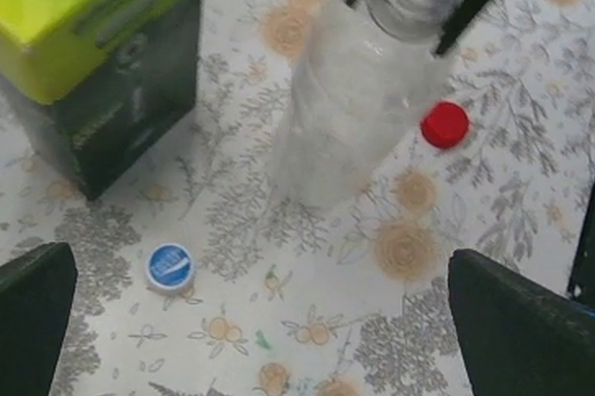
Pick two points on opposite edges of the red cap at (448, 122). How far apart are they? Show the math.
True size ≈ 3.4 cm
Endpoints: (429, 143), (463, 108)
Apparent size = √((463 - 429)² + (143 - 108)²) = 49 px
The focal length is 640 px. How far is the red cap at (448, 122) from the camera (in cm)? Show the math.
Distance = focal length · true size / apparent size = 640 · 3.4 / 49 = 44.4 cm
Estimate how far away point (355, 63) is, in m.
0.252
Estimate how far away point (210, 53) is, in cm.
44.5
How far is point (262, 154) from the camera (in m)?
0.424
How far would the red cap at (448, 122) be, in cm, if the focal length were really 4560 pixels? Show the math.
Distance = focal length · true size / apparent size = 4560 · 3.4 / 49 = 316.4 cm
